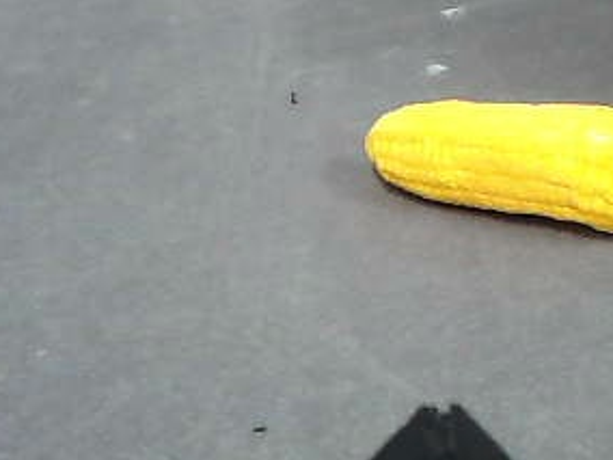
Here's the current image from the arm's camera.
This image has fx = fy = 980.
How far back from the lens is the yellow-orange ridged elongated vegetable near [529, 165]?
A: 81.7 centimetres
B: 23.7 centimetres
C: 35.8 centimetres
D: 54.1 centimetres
C
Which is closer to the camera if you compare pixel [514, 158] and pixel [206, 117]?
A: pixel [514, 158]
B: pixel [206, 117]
A
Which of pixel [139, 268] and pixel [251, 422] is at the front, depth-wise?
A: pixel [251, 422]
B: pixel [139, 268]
A
